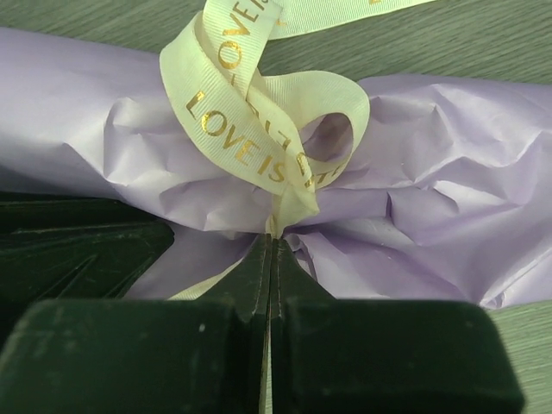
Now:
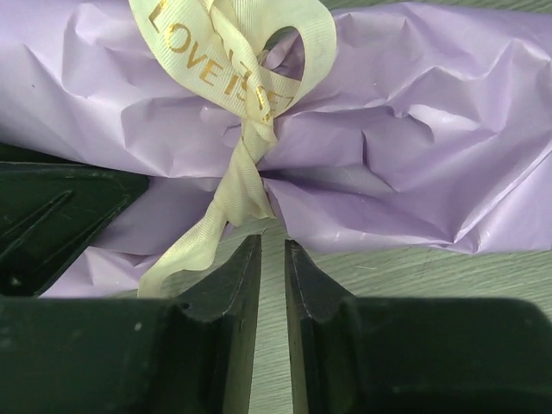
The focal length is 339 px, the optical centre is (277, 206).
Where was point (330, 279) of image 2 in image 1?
on the gripper
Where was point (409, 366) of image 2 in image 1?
on the gripper
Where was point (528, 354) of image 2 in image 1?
on the gripper
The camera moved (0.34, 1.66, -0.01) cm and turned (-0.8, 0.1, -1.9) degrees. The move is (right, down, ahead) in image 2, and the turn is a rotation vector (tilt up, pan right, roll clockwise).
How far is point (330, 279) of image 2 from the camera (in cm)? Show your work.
In image 1: it moves with the camera, so can't triangulate
Depth ~ 9.6 cm
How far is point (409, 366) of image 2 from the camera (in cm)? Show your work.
In image 1: it moves with the camera, so can't triangulate
Depth ~ 3.0 cm
